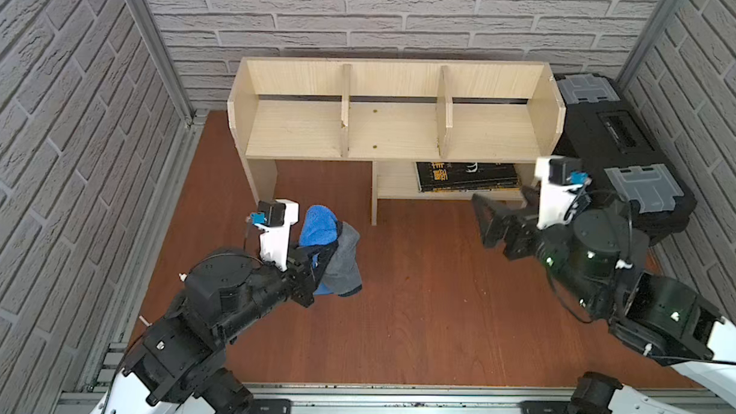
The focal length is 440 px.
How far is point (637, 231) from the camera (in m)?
0.447
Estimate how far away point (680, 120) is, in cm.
96.2
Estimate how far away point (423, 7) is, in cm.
102.0
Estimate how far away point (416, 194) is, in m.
0.916
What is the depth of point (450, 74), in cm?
83.3
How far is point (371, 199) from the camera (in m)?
0.922
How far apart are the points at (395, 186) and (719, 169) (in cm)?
63.2
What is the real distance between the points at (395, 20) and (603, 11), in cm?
48.7
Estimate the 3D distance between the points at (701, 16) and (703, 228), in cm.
43.9
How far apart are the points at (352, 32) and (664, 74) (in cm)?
74.1
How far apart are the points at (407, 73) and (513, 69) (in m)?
0.199
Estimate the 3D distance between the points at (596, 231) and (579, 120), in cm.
59.6
